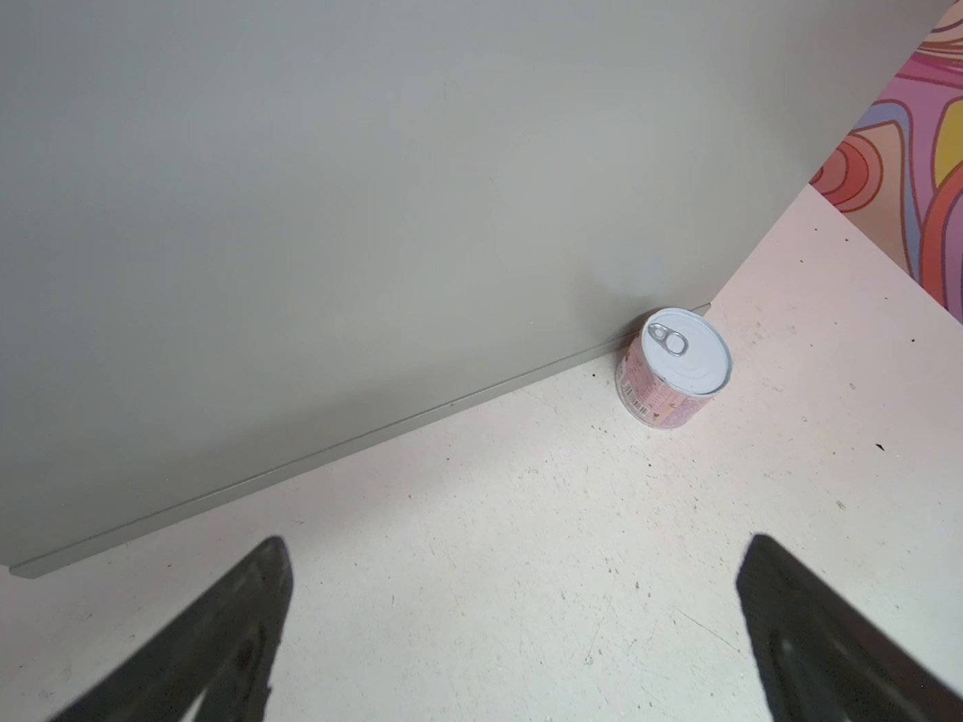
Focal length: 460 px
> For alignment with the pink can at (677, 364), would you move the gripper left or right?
right
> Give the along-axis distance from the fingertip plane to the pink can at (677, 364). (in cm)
23.6
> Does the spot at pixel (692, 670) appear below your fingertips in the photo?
yes
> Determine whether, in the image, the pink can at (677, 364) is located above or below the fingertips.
above
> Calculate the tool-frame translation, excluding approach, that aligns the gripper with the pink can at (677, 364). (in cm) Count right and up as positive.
12.9, -11.1
